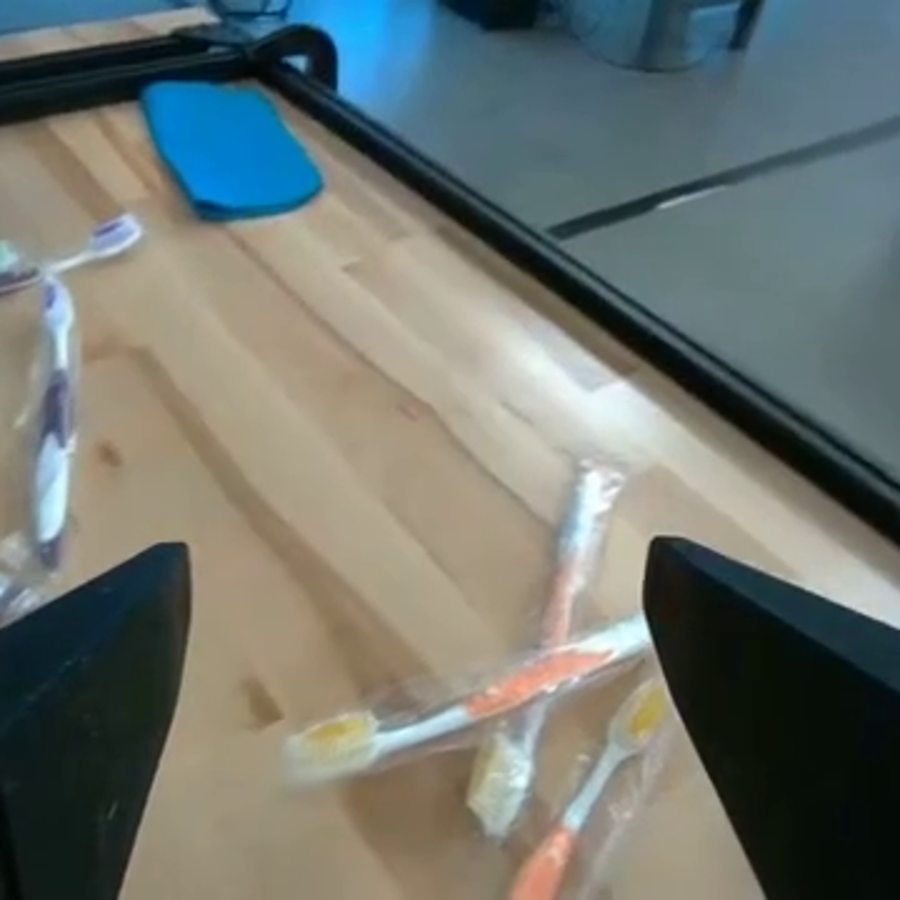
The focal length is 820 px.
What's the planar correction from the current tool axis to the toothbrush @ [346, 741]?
Just 0.015 meters left and 0.123 meters down.
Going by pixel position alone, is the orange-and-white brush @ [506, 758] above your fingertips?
No.
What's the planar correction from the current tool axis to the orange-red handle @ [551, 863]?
Just 0.049 meters right and 0.159 meters down.
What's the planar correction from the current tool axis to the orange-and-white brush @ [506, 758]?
Just 0.038 meters right and 0.138 meters down.
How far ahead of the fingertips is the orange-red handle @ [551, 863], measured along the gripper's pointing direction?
0.098 meters ahead.
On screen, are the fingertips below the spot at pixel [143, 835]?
No.
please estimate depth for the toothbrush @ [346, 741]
0.258 meters.
